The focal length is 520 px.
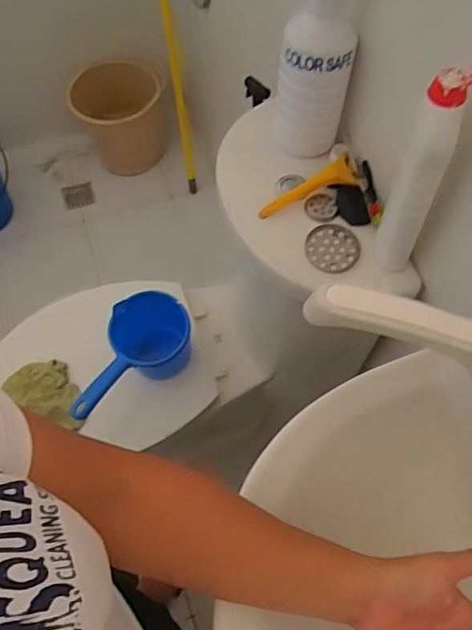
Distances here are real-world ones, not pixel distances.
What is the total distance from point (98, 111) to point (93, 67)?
0.380 ft

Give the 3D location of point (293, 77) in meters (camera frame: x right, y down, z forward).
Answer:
(0.074, -0.307, 0.672)

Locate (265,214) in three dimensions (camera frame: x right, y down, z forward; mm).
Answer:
(41, -137, 708)

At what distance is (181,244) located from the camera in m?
1.78

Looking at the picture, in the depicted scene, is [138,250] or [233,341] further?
[138,250]

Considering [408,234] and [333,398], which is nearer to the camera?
[333,398]

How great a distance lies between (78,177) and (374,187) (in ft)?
4.15

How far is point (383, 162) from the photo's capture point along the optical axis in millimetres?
672

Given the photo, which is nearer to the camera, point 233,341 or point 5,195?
point 233,341

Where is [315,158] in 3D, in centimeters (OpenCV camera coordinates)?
(11.8, -23.3, 77.0)

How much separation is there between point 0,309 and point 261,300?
3.394 feet

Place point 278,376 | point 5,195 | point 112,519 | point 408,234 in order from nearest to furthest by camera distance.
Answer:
point 112,519, point 408,234, point 278,376, point 5,195

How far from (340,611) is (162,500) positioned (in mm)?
160

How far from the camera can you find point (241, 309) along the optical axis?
1.07 m

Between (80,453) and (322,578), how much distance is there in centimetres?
19.6

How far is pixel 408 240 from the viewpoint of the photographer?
625 millimetres

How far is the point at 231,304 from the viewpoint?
108.6cm

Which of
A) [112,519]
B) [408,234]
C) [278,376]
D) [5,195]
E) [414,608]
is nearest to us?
[112,519]

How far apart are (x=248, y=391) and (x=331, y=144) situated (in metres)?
0.49

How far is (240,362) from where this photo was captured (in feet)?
3.42

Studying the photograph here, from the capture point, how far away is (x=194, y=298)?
113.2 cm

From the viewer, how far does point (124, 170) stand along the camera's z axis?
5.751 ft

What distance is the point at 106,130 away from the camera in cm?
160.5
